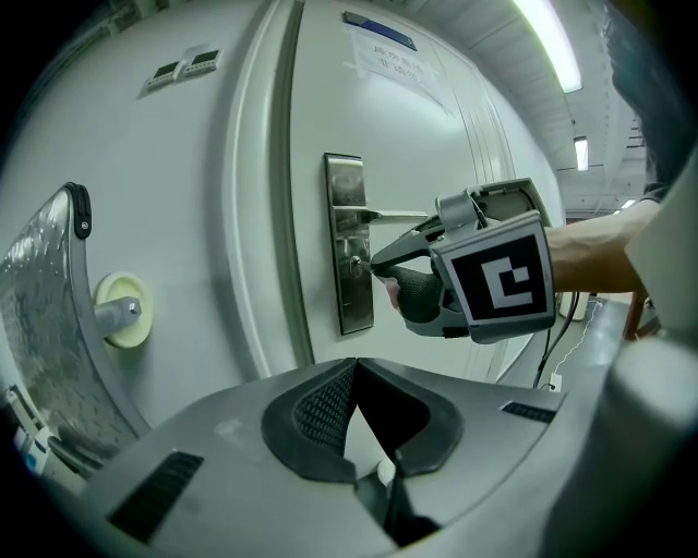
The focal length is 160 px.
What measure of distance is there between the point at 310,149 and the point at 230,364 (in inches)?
16.52

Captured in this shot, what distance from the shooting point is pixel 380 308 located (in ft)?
1.08

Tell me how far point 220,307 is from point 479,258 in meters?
0.34

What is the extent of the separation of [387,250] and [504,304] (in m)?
0.14

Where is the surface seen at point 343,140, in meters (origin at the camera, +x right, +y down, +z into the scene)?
(-0.017, -0.252, 0.248)

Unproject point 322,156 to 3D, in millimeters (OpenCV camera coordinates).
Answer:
(-51, -208, 240)

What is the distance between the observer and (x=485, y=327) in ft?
0.28

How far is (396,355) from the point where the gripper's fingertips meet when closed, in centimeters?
30.7

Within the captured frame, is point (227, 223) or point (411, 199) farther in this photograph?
point (411, 199)

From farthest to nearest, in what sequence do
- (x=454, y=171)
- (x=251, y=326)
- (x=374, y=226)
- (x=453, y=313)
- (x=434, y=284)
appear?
(x=454, y=171), (x=374, y=226), (x=251, y=326), (x=434, y=284), (x=453, y=313)

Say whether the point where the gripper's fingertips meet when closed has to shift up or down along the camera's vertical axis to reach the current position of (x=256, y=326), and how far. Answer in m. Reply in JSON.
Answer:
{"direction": "down", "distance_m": 0.029}

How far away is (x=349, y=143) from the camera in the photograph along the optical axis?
9.96 inches

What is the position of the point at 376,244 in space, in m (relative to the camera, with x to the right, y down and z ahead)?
(0.046, -0.063, 0.303)

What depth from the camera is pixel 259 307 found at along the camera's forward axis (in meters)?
0.25

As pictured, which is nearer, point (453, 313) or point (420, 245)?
point (453, 313)

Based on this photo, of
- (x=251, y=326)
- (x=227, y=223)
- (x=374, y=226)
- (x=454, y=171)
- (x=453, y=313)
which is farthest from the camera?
(x=454, y=171)

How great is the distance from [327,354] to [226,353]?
19.7 cm

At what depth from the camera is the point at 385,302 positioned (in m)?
0.33

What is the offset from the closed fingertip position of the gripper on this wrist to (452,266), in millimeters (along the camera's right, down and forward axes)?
(47, -60, -28)

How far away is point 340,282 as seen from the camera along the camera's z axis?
0.28 m

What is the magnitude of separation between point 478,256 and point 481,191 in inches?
3.43

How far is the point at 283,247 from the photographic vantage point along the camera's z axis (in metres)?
0.25

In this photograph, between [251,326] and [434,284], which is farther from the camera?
[251,326]

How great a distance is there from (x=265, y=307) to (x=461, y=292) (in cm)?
27.1

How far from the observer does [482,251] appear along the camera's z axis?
0.07 m

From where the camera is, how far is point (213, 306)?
0.774 feet

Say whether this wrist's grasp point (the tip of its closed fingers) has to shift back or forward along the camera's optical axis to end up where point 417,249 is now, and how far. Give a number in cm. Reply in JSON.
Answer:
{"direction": "forward", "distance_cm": 5.0}
